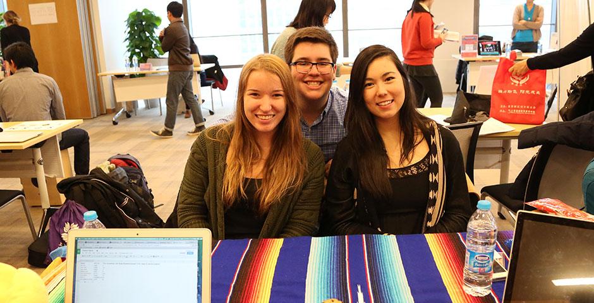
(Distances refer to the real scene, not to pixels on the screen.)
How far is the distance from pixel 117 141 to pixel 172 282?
5.35 m

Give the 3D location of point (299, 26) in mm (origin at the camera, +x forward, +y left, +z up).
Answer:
(3504, -20, 869)

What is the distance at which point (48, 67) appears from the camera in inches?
287

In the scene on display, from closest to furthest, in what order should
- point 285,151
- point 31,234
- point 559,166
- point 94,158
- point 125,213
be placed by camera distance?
1. point 285,151
2. point 559,166
3. point 125,213
4. point 31,234
5. point 94,158

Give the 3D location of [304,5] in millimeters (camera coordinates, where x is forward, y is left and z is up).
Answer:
(3443, -54, 997)

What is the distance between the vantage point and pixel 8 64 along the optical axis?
3.89 meters

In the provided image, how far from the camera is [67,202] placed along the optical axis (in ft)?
8.36

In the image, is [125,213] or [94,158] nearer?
[125,213]

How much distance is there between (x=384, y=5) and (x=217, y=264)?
8299mm

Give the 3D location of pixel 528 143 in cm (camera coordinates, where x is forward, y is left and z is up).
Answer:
(202, -93, 3)

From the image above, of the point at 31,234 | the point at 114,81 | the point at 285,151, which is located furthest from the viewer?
the point at 114,81

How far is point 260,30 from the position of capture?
30.5 feet

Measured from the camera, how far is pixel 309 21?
345 cm

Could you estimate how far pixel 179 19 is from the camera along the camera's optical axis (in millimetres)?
5793

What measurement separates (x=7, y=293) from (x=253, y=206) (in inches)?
36.5

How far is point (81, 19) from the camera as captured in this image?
23.5ft

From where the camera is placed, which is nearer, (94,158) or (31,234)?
(31,234)

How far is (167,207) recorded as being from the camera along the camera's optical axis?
3.71 meters

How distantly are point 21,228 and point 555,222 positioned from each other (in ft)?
11.4

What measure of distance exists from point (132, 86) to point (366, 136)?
5624mm

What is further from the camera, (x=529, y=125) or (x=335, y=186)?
(x=529, y=125)

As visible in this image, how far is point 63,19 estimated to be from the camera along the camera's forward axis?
7.09 meters

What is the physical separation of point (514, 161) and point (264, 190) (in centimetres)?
355
